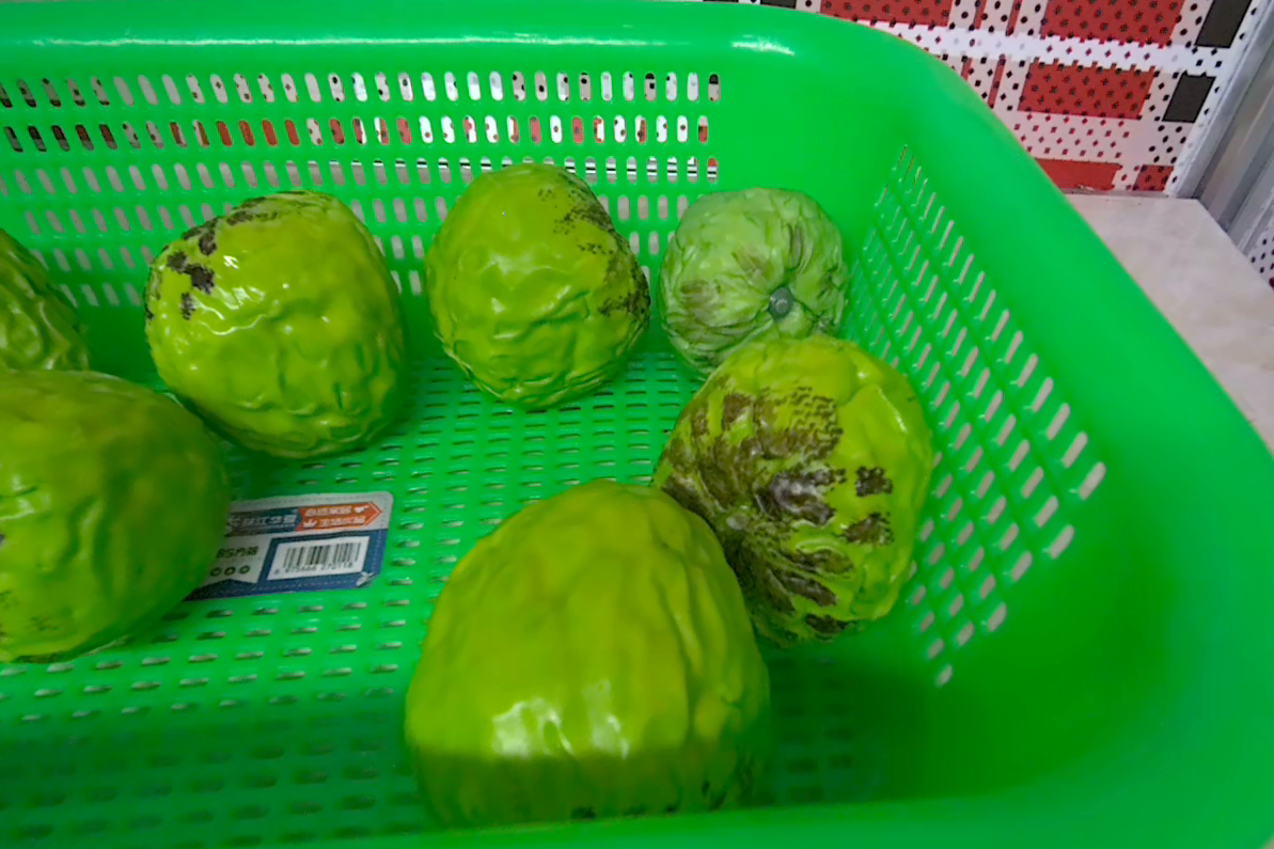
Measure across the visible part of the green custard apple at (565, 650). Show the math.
Actual size ≈ 5.8 cm
Endpoints: (421, 660), (754, 639)
Size in the image = √((754 - 421)² + (660 - 639)²) = 334 px
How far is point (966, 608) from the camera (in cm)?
15.5
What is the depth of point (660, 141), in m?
0.233
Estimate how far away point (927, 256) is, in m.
0.186
